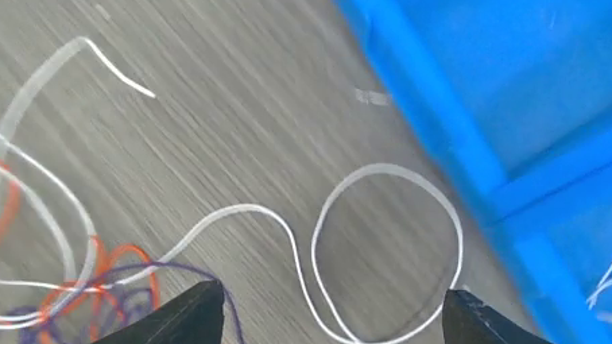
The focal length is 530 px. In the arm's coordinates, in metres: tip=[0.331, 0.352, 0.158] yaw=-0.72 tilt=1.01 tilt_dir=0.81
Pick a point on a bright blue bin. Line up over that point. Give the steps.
Bright blue bin: at (573, 61)
Going straight down, the gripper lands at: (320, 305)
Offset right in the image: about 0.145 m
Offset up in the image: about 0.141 m
Image right, in the arm's axes = (cos(yaw), sin(yaw)) = (cos(-0.72), sin(-0.72)) = (0.752, -0.659)
Image up, in the arm's axes = (-sin(yaw), cos(yaw)) = (0.659, 0.752)
Move = offset right * image right + offset up * image up = 0.145 * (0.752, -0.659) + 0.141 * (0.659, 0.752) = (0.202, 0.010) m
Target = tip + move = (0.331, 0.352) + (0.202, 0.010) = (0.533, 0.362) m
Distance to move = sqrt(0.202^2 + 0.010^2) = 0.202 m
Lined up to begin with (within 0.02 m)? 0.202 >= 0.02, so no
